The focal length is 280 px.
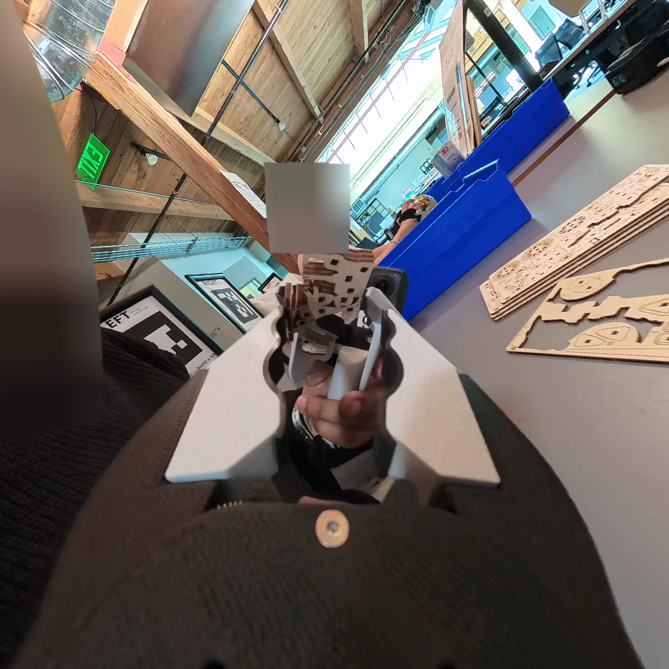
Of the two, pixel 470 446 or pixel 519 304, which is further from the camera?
pixel 519 304

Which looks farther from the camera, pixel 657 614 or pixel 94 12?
pixel 94 12

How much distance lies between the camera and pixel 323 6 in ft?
12.160

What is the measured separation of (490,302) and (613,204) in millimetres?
135

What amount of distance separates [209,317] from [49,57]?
2.771m

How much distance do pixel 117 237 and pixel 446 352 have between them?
4.897 meters

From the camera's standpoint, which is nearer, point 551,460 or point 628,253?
point 551,460

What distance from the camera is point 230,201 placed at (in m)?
1.878

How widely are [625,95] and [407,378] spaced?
79.0 centimetres

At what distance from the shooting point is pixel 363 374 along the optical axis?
17.8cm

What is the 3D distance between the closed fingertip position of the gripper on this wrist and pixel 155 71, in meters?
2.764

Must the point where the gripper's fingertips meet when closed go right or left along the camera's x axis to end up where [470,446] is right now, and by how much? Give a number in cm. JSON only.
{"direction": "right", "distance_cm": 3.3}

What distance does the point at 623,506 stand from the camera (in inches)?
4.80

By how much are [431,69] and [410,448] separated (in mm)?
6866

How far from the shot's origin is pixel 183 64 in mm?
1883

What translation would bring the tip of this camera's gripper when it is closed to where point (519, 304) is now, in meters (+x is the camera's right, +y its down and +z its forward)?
(0.188, -0.016, 0.132)

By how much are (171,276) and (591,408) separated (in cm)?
452.3

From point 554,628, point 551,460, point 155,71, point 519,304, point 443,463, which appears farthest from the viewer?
point 155,71

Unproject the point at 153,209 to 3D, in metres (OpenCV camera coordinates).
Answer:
(-2.316, -1.598, 3.591)

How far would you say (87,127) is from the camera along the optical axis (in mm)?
2062

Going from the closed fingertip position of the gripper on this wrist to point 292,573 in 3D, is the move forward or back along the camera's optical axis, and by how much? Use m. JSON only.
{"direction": "back", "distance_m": 0.108}

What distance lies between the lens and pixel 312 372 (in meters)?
0.243

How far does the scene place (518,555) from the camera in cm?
5.0

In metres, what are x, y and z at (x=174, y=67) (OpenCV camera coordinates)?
(-1.079, -1.797, 1.888)

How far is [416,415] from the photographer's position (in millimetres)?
76

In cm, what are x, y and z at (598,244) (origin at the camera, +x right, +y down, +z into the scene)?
(23.2, -7.9, 24.7)

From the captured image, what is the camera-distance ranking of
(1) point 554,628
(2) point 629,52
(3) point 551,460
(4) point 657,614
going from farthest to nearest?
(2) point 629,52, (3) point 551,460, (4) point 657,614, (1) point 554,628
